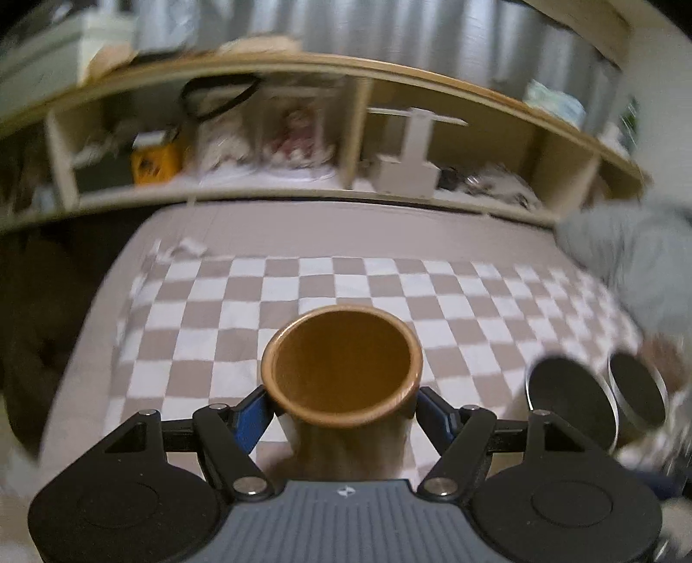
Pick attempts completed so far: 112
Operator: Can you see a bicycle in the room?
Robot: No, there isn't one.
Operator: The surface at (83,338) closer than 200 millimetres to the lens? True or false?
Robot: False
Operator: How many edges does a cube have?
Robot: A cube has twelve edges.
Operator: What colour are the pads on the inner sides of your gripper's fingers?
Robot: Dark blue.
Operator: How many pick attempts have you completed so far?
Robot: 112 pick attempts.
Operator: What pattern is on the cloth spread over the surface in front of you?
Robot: The cloth has a checkered pattern of white and brownish-grey squares.
